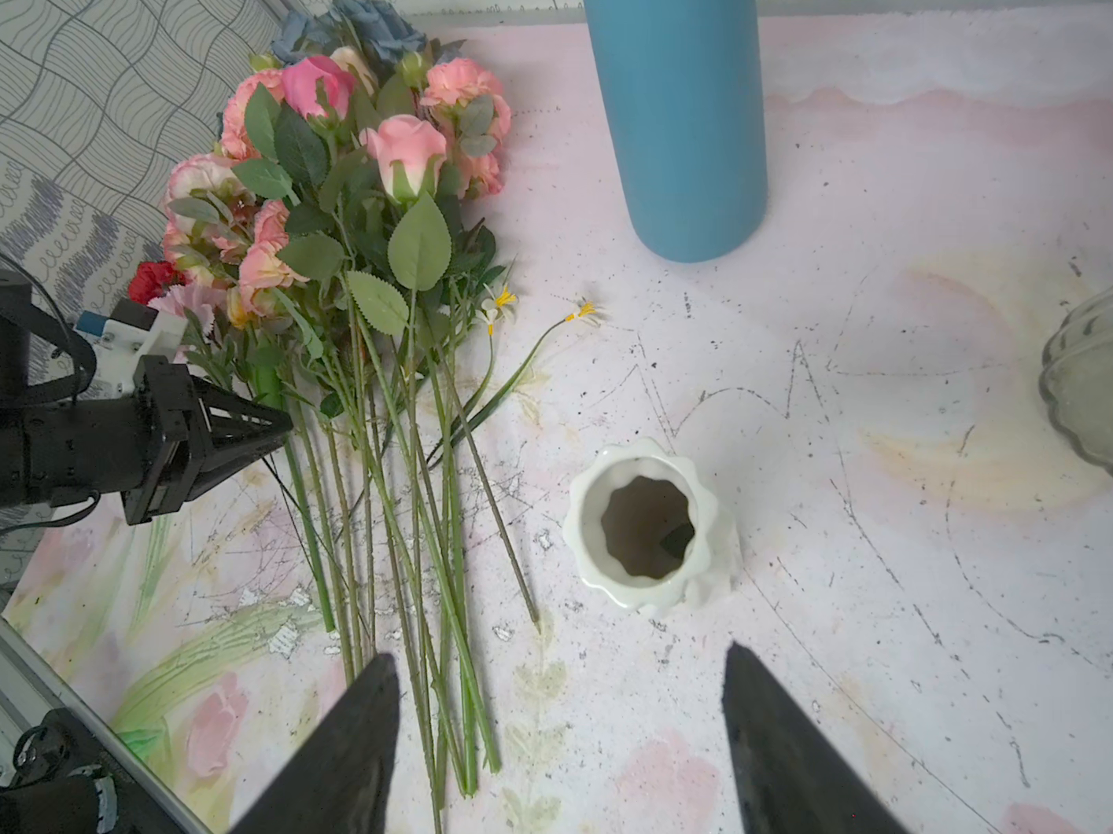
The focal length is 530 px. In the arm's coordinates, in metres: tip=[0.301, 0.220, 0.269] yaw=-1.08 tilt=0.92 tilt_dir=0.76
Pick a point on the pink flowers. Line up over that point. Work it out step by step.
Pink flowers: at (407, 150)
Where the gripper would land: (695, 645)
Offset right in the picture ≈ -0.163 m
Offset up in the picture ≈ 0.301 m
Picture right, in the arm's axes = (cos(yaw), sin(yaw)) = (cos(-1.08), sin(-1.08)) = (0.471, -0.882)
Picture up, in the arm's axes = (-sin(yaw), cos(yaw)) = (0.882, 0.471)
Move = offset right × picture right + offset up × picture up = -0.163 × (0.471, -0.882) + 0.301 × (0.882, 0.471) = (0.189, 0.286) m
Goal = tip + move = (0.301, 0.220) + (0.189, 0.286) = (0.490, 0.506) m
Distance to move = √(0.189² + 0.286²) = 0.343 m
Lined up before the move (within 0.02 m)? 0.343 ≥ 0.02, so no
